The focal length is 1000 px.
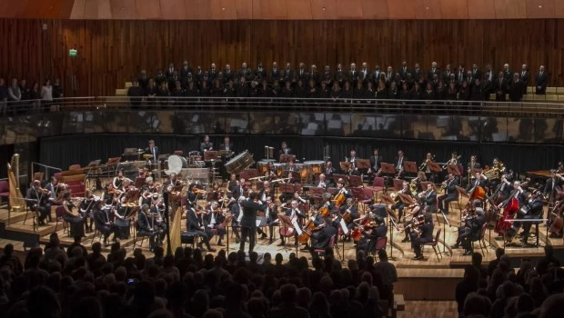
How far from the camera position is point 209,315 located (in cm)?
724

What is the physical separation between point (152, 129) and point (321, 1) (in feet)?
19.1

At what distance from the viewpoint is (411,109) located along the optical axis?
24.2 meters

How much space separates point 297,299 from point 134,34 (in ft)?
68.1

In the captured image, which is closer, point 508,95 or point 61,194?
point 61,194

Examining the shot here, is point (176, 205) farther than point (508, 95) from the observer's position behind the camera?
No

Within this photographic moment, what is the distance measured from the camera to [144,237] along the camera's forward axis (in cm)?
1889

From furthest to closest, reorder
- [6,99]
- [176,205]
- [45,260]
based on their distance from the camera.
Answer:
[6,99] > [176,205] > [45,260]

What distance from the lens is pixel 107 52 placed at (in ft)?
92.4

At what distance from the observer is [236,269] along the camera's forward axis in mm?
10828

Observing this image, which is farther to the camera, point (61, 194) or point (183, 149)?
point (183, 149)

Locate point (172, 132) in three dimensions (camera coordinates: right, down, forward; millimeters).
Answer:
(-2807, -687, 25625)

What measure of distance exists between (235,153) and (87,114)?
3.90 meters

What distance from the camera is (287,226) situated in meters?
17.9

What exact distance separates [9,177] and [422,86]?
9.86 metres

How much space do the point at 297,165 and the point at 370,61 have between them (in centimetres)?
658

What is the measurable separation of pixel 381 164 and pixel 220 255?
1088 cm

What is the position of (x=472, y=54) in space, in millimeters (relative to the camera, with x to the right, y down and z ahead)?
(5062, -2767, 26578)

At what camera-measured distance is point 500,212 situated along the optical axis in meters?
18.3

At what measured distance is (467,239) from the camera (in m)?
17.5

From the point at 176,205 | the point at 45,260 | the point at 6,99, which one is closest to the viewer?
the point at 45,260

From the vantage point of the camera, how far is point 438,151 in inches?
945

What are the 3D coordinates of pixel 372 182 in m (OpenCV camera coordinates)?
(2.11, 0.54, 23.30)
